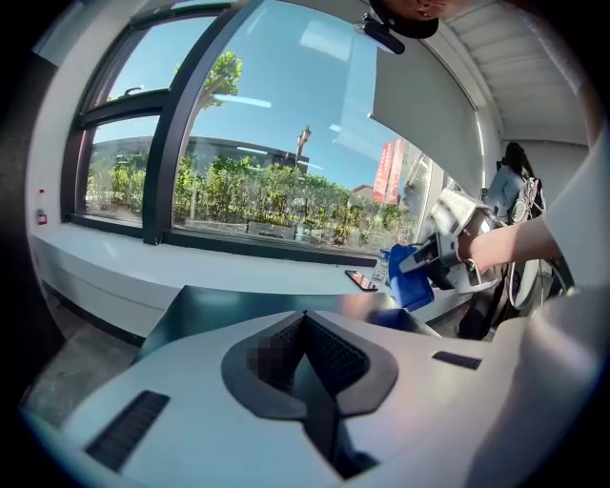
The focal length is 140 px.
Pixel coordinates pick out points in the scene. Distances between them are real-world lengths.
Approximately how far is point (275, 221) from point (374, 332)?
2.223ft

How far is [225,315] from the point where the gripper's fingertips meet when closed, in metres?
0.13

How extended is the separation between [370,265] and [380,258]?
11.37 inches

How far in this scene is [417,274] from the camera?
0.25 m

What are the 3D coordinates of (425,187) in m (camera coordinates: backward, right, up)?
(-0.944, 1.013, 0.453)

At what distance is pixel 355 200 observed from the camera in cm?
79.1

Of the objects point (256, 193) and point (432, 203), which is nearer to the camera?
point (256, 193)

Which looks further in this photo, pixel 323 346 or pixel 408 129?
pixel 408 129

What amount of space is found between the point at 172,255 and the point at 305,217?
2.020 feet

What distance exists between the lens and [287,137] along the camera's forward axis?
0.61 m

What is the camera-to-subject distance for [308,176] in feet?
2.25

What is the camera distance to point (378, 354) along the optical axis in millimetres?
50

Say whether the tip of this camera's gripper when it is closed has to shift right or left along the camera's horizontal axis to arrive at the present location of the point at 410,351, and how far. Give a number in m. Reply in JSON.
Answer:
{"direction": "right", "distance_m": 0.041}

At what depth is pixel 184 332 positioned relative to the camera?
0.391 feet

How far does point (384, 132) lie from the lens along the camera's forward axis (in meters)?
0.72

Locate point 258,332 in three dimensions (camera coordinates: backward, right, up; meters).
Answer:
(-0.072, -0.026, -0.052)

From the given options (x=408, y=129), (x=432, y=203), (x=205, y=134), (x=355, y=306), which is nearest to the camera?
(x=355, y=306)

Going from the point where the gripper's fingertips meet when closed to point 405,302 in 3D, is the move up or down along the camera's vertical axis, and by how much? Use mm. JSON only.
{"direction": "down", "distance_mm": 77}

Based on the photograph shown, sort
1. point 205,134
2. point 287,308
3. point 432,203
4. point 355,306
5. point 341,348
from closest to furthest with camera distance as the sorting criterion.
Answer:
point 341,348 < point 287,308 < point 355,306 < point 205,134 < point 432,203

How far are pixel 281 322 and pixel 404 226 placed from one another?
46.58 inches

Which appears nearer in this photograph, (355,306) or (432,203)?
(355,306)

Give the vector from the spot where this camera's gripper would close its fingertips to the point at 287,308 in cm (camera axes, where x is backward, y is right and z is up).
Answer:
(-10.4, -3.4, -5.2)

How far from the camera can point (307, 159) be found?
26.03 inches

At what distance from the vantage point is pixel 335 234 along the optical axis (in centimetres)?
81.4

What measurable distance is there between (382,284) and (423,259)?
1.351ft

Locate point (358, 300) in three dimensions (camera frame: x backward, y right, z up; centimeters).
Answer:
(-27.4, 11.4, -12.2)

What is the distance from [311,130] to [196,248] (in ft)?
2.58
